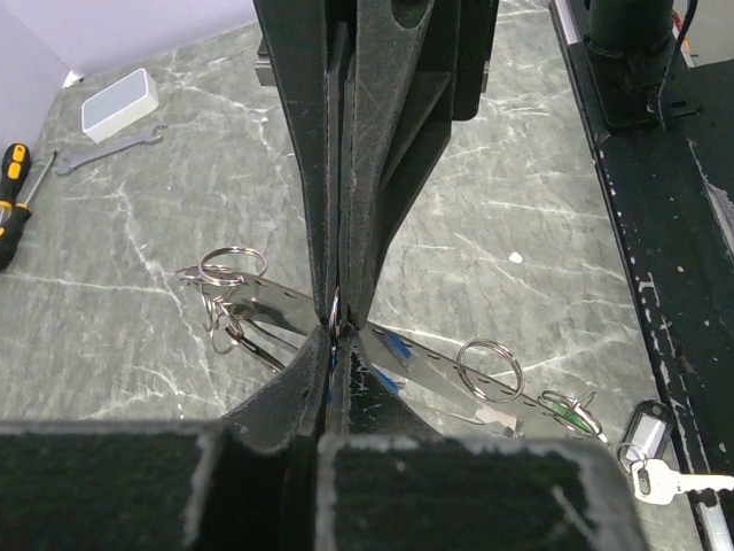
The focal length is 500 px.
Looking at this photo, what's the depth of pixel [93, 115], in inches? 25.7 inches
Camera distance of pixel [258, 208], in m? 0.502 meters
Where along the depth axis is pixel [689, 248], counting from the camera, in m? 0.348 meters
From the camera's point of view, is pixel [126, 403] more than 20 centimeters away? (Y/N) Y
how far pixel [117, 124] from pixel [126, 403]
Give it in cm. 39.2 centimeters
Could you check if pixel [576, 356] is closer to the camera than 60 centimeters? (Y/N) Y
